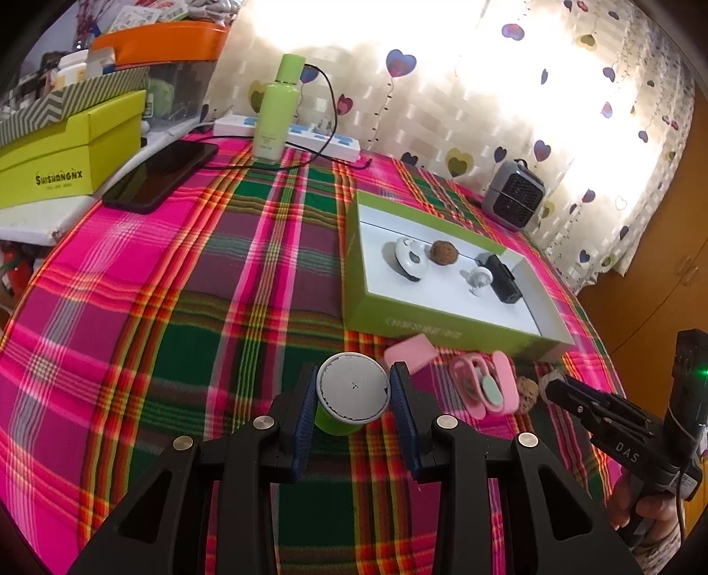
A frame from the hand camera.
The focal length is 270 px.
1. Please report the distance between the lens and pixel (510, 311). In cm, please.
26.6 centimetres
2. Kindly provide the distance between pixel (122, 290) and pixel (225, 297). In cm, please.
7.7 centimetres
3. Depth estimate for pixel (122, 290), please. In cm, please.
13.4 centimetres
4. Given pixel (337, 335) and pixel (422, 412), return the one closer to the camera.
pixel (422, 412)
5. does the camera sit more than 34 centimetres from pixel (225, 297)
no
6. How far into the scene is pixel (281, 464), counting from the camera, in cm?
6.5 centimetres
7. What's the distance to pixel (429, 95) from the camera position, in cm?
43.6 centimetres
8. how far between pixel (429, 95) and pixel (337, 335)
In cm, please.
55.3 centimetres
